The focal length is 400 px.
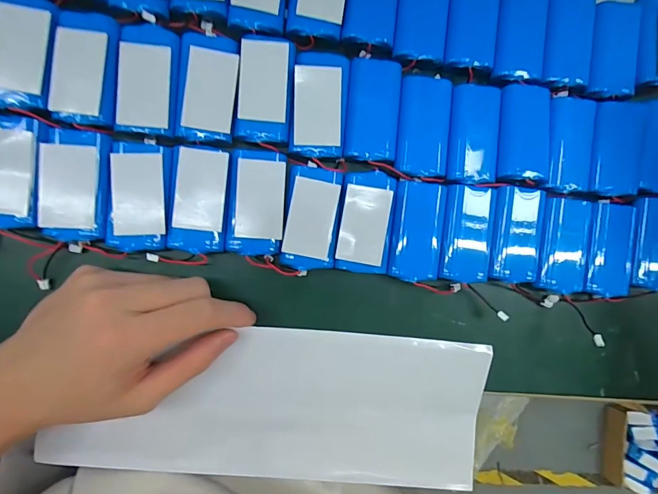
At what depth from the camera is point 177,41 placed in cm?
25.5

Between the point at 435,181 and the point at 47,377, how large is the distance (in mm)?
264

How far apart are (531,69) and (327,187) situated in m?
0.170

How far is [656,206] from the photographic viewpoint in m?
0.298

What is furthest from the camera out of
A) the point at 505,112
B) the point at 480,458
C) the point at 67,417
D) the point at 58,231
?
the point at 480,458

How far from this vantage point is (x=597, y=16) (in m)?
0.291

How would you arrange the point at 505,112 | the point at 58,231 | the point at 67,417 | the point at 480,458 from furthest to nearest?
the point at 480,458
the point at 505,112
the point at 58,231
the point at 67,417

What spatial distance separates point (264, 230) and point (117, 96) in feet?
0.398

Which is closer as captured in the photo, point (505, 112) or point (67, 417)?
point (67, 417)

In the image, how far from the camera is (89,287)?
0.713 feet

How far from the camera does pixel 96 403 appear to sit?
8.76 inches

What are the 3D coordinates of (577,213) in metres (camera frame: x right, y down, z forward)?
(0.181, -0.024, 0.293)

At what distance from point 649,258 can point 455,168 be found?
0.537 feet

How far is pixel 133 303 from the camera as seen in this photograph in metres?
0.213

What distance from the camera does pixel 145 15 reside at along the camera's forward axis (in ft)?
0.821

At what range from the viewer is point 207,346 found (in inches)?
9.59

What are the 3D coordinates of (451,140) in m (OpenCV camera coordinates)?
(0.086, -0.075, 0.282)

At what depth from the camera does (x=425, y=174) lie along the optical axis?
278 millimetres

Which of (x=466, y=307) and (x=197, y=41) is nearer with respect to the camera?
(x=197, y=41)

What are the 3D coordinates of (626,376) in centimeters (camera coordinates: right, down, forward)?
(23.3, 10.1, 31.4)

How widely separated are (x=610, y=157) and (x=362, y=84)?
7.44 inches

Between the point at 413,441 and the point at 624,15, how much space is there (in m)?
0.351

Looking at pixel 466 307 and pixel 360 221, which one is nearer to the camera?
pixel 360 221
